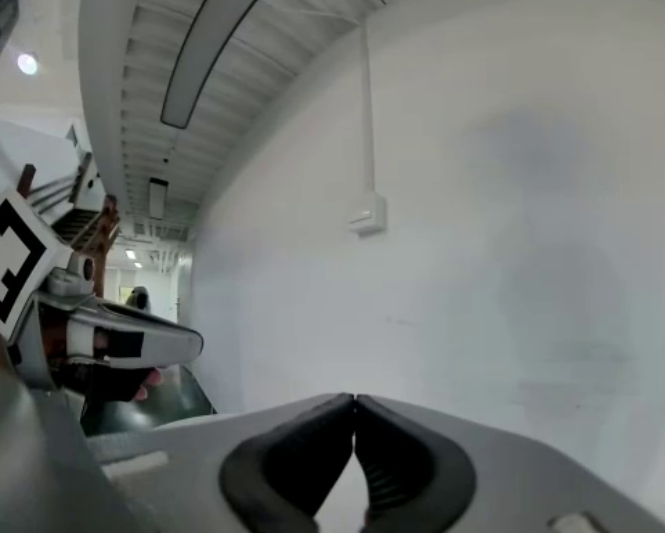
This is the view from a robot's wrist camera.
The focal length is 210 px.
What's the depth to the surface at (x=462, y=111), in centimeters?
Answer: Looks like 38.3 cm.
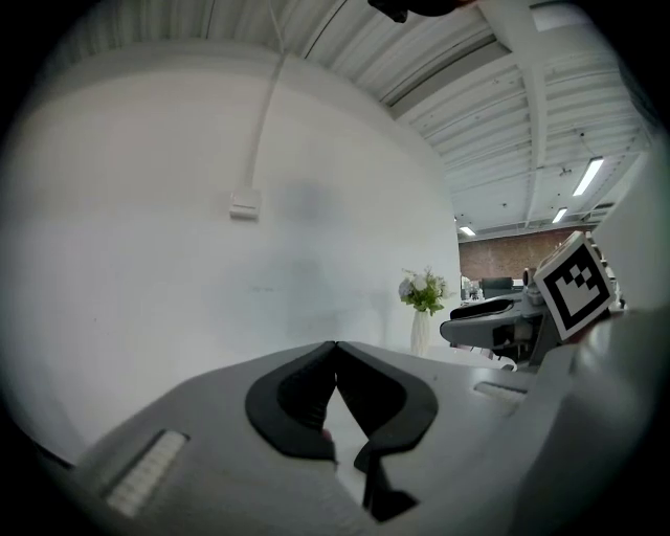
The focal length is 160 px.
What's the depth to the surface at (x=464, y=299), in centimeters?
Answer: Looks like 288.1 cm.
